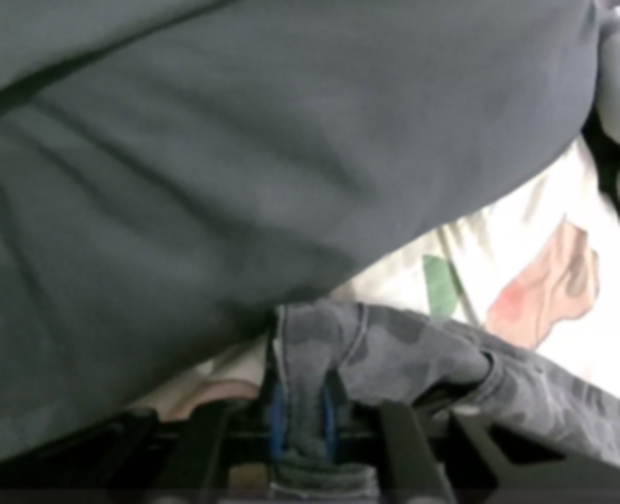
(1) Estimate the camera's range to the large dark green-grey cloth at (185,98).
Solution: 0.140 m
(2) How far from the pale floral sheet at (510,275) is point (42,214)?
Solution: 0.325 m
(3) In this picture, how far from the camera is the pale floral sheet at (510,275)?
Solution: 0.329 m
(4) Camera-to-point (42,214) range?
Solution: 0.125 m
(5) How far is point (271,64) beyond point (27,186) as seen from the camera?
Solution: 0.033 m
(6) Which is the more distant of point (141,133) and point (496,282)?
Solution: point (496,282)
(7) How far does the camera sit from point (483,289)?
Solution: 0.317 m
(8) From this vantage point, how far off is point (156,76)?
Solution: 0.129 m
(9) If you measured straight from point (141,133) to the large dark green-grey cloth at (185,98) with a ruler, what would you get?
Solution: 0.019 m
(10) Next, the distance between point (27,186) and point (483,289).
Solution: 0.304 m
